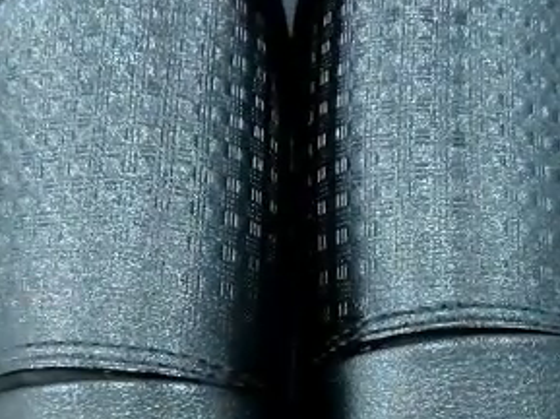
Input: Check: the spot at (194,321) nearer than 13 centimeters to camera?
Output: Yes
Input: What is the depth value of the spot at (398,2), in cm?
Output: 10.9 centimeters
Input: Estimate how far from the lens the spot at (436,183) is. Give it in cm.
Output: 10.2 centimeters
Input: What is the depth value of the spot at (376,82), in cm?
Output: 10.9 centimeters
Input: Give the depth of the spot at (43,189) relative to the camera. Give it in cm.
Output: 10.3 centimeters
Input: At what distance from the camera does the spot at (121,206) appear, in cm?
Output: 10.1 centimeters
